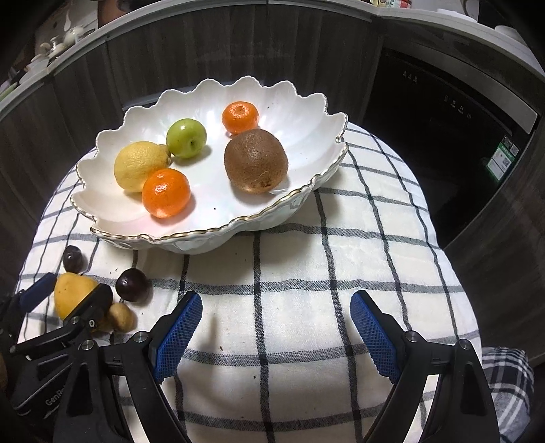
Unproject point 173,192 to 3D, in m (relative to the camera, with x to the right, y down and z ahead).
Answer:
(-0.085, -0.035, 0.158)

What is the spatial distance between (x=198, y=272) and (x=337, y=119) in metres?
0.19

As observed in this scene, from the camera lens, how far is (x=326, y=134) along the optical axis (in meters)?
0.19

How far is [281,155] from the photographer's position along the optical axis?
0.17 metres

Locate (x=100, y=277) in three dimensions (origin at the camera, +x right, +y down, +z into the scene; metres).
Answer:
(-0.166, 0.041, 0.145)

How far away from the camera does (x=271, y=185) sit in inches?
6.84

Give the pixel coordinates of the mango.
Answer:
(73, 293)

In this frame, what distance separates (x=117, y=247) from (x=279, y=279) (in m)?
0.16

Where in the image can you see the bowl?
(279, 218)

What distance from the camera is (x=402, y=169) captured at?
9.98 inches

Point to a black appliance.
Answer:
(443,112)

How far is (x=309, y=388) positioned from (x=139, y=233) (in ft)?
0.58

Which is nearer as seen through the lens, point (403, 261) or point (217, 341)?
point (217, 341)

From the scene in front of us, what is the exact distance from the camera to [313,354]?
0.415 ft

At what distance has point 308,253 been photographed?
0.17m

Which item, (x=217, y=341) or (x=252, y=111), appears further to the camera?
(x=252, y=111)

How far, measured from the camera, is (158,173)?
160mm

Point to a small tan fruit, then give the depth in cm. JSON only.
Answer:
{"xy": [121, 317], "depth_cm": 11.5}

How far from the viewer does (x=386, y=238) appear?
185 millimetres

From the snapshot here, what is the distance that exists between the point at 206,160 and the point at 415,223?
0.821ft

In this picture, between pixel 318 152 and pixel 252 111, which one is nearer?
pixel 318 152
